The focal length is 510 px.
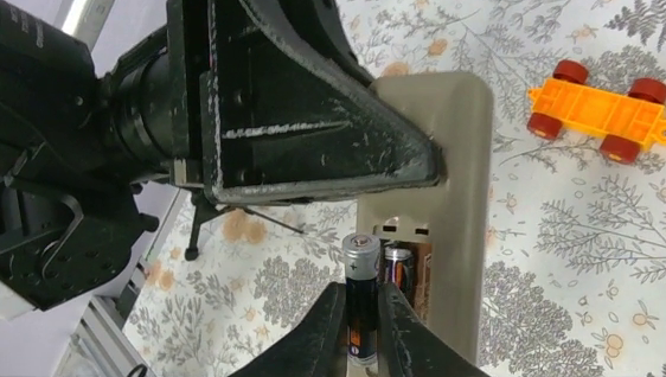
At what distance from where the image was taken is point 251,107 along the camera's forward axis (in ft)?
0.669

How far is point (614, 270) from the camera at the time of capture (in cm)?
37.2

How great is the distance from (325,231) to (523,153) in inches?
8.76

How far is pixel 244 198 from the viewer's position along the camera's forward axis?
191 mm

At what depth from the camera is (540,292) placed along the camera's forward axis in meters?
0.400

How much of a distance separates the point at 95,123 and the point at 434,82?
6.55 inches

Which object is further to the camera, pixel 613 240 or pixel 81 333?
pixel 81 333

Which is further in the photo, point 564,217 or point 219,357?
point 219,357

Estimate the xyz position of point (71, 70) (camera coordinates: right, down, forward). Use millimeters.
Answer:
(-117, -52, 241)

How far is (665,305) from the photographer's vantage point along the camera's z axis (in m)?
0.345

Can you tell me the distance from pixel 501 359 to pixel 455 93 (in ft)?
1.000

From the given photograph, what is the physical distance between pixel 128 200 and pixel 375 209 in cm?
16.5

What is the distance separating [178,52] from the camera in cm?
20.8

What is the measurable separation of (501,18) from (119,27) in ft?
1.594

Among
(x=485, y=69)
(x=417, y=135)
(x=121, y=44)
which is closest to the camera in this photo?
(x=417, y=135)

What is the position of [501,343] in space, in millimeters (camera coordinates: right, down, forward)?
(140, 128, 407)

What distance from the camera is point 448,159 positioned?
0.172 meters

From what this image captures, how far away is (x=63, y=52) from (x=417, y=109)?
16.4cm

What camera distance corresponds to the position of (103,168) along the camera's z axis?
0.267 metres

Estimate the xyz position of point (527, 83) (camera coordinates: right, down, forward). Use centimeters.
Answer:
(17.8, -9.5, 46.4)

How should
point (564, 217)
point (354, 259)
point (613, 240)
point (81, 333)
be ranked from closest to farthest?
1. point (354, 259)
2. point (613, 240)
3. point (564, 217)
4. point (81, 333)

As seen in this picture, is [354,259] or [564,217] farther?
[564,217]

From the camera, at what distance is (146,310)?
28.25 inches
